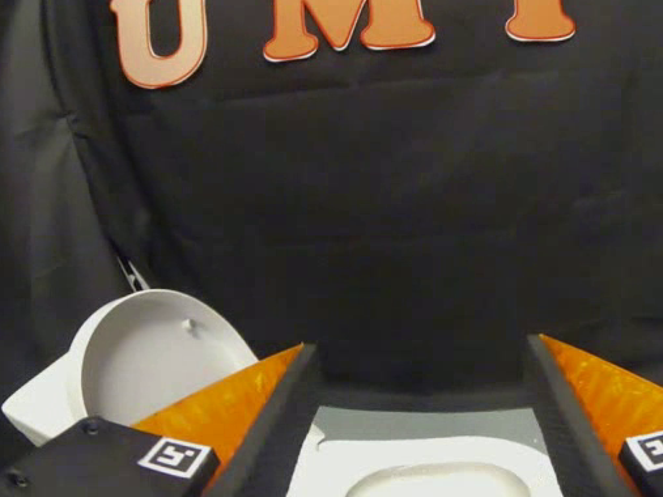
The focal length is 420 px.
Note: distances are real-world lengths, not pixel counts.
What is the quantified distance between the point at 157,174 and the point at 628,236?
52.16 inches

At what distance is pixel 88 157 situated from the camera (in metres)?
1.123

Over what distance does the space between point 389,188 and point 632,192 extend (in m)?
0.634

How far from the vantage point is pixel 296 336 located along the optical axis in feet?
4.343

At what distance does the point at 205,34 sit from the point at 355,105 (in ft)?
1.464

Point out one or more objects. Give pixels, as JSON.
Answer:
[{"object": "toilet lid", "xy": [144, 352]}]

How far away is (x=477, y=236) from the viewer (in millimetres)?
1011

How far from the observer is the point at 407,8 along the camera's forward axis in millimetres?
774

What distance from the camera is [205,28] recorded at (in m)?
0.888

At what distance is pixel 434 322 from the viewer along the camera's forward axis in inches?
46.11

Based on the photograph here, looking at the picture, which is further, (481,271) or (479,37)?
(481,271)

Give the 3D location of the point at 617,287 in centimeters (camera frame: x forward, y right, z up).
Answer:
(99.9, 79.4, -16.6)

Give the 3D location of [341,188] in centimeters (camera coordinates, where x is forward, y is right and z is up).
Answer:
(102.2, 2.4, 16.5)

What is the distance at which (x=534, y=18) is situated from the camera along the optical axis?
729 mm

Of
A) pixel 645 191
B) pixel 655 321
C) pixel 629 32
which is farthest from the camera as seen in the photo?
pixel 655 321

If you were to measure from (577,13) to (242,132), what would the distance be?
887 mm

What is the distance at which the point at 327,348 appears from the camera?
132.5cm

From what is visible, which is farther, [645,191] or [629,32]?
[645,191]
